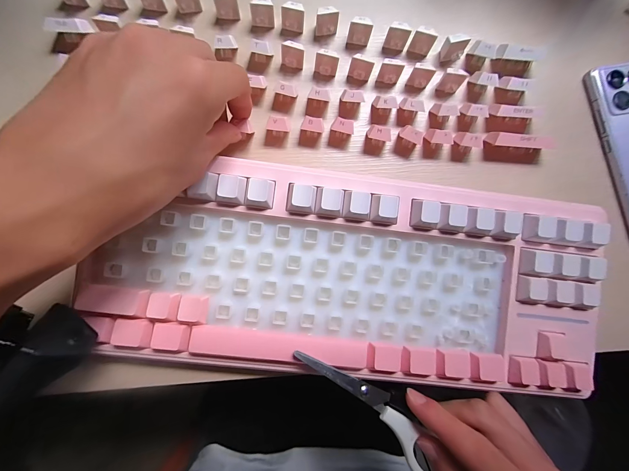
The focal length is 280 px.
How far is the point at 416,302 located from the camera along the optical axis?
0.195m

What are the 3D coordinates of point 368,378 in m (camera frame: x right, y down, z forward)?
(0.036, 0.096, 0.185)

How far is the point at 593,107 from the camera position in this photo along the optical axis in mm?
233

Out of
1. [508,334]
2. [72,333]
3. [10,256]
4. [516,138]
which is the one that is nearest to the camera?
[10,256]

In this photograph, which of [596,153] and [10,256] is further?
[596,153]

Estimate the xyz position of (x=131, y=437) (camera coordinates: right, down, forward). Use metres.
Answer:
(-0.600, 0.665, 0.910)

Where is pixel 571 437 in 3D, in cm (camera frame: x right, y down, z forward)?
(69.9, 54.8, 75.2)

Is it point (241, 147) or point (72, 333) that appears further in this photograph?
point (241, 147)

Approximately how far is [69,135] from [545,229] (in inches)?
10.29

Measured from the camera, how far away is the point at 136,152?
116 mm

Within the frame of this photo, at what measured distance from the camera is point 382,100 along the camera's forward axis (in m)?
0.213

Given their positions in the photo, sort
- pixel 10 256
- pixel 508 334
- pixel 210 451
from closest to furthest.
pixel 10 256
pixel 508 334
pixel 210 451

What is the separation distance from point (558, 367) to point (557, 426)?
90.4 cm

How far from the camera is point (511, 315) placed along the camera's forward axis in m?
0.192

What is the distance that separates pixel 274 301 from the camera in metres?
0.190

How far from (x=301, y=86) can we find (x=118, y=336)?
0.726 feet

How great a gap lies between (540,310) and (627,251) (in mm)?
115

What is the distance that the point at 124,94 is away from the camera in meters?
0.112

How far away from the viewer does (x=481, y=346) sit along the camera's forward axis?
19.6 centimetres

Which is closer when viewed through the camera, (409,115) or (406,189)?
(406,189)

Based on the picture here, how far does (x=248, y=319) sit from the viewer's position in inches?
7.40

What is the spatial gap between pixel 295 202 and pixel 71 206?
10.8 centimetres

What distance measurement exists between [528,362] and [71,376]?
29.9 centimetres
